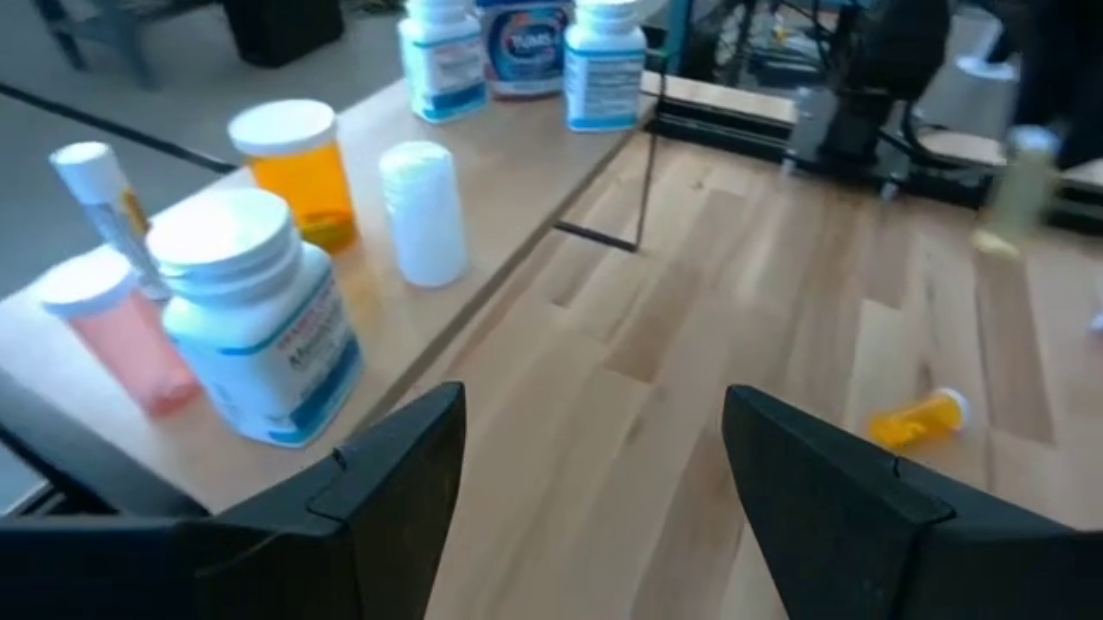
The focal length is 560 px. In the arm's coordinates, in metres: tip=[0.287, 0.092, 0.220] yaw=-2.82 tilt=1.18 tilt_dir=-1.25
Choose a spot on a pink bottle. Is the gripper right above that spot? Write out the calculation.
Pink bottle: pixel (90, 295)
Going straight down, the gripper lands: below the image
Gap right in the image ≈ -0.158 m
Gap up in the image ≈ 0.065 m
Image right, in the arm's axes = (cos(yaw), sin(yaw)) = (cos(-2.82), sin(-2.82)) = (-0.949, -0.316)
Image up, in the arm's axes = (-sin(yaw), cos(yaw)) = (0.316, -0.949)
Move = gap right × image right + gap up × image up = -0.158 × (-0.949, -0.316) + 0.065 × (0.316, -0.949) = (0.170, -0.012) m
New position = tip + move = (0.287, 0.092) + (0.170, -0.012) = (0.457, 0.080) m
Length of the move = √(0.170² + (-0.012)²) = 0.170 m
Lined up (within 0.02 m)? 0.170 ≥ 0.02, so no
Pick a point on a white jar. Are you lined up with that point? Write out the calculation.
White jar: pixel (259, 329)
Going straight down, the gripper lands: below the image
Gap right in the image ≈ -0.100 m
Gap up in the image ≈ 0.052 m
Image right, in the arm's axes = (cos(yaw), sin(yaw)) = (cos(-2.82), sin(-2.82)) = (-0.949, -0.316)
Image up, in the arm's axes = (-sin(yaw), cos(yaw)) = (0.316, -0.949)
Move = gap right × image right + gap up × image up = -0.100 × (-0.949, -0.316) + 0.052 × (0.316, -0.949) = (0.111, -0.018) m
New position = tip + move = (0.287, 0.092) + (0.111, -0.018) = (0.398, 0.074) m
Length of the move = √(0.111² + (-0.018)²) = 0.112 m
Lined up (within 0.02 m)? 0.112 ≥ 0.02, so no
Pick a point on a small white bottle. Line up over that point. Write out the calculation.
Small white bottle: pixel (607, 43)
Going straight down, the gripper lands: below the image
Gap right in the image ≈ 0.021 m
Gap up in the image ≈ 0.306 m
Image right, in the arm's axes = (cos(yaw), sin(yaw)) = (cos(-2.82), sin(-2.82)) = (-0.949, -0.316)
Image up, in the arm's axes = (-sin(yaw), cos(yaw)) = (0.316, -0.949)
Move = gap right × image right + gap up × image up = 0.021 × (-0.949, -0.316) + 0.306 × (0.316, -0.949) = (0.077, -0.297) m
New position = tip + move = (0.287, 0.092) + (0.077, -0.297) = (0.364, -0.205) m
Length of the move = √(0.077² + (-0.297)²) = 0.307 m
Lined up before moving (within 0.02 m)? 0.307 ≥ 0.02, so no
